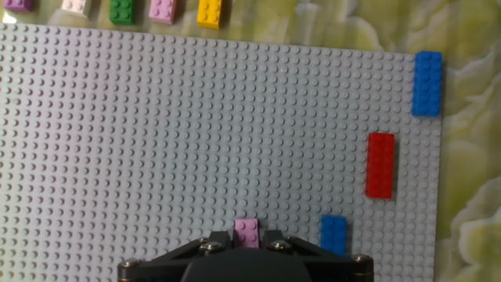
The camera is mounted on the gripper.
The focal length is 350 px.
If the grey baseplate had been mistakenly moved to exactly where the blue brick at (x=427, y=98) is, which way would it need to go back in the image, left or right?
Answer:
left
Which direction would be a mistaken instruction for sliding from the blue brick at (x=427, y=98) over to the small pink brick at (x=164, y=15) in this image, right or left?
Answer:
right
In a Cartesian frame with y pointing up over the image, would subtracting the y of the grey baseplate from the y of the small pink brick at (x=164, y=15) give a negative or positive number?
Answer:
positive
